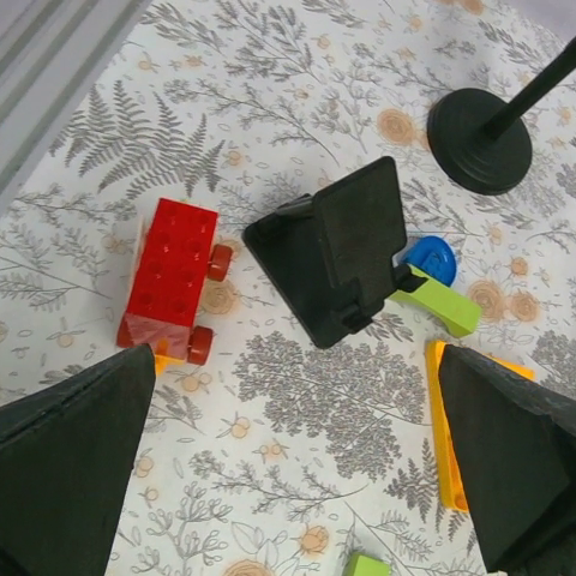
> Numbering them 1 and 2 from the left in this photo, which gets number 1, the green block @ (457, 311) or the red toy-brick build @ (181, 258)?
the red toy-brick build
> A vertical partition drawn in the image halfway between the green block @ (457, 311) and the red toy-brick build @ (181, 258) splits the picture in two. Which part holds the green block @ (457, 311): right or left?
right
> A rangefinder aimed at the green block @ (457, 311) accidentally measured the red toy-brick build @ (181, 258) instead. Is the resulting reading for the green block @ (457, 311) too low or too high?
too low
